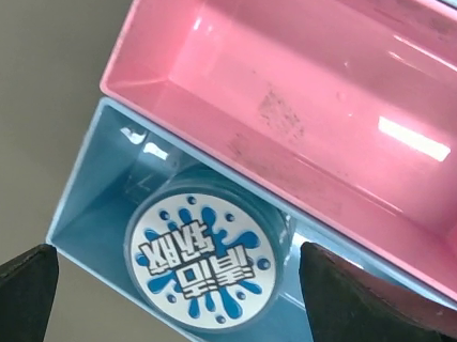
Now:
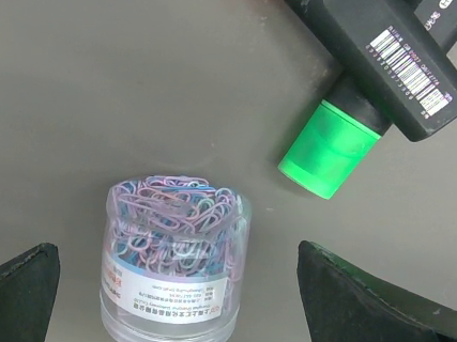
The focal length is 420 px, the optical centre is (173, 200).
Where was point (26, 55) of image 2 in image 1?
out of view
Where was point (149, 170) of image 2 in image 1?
out of view
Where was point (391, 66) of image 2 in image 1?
out of view
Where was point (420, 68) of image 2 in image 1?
out of view
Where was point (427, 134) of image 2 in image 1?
out of view
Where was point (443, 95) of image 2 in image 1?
out of view
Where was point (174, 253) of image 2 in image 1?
out of view
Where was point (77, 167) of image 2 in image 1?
out of view
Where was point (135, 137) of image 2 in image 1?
out of view
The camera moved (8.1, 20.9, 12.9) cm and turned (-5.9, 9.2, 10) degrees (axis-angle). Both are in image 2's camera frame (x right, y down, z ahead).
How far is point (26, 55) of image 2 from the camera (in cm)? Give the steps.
Same point in image 1: out of view, so can't triangulate
Estimated depth ≈ 17.4 cm
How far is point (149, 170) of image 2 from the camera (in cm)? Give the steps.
Same point in image 1: out of view, so can't triangulate
Estimated depth ≈ 19.0 cm
